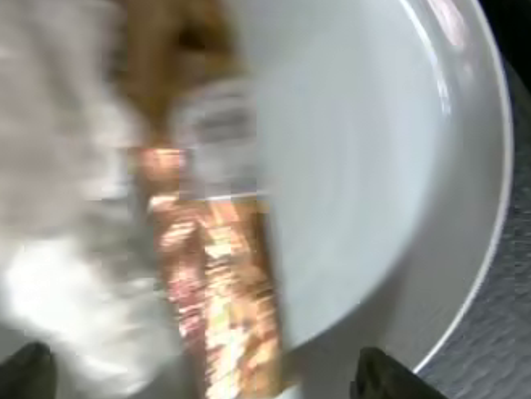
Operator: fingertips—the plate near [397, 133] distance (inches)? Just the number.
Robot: 4.3
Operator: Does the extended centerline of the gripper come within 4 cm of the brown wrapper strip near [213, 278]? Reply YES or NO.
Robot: YES.
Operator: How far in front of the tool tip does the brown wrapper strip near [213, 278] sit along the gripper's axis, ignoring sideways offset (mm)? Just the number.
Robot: 54
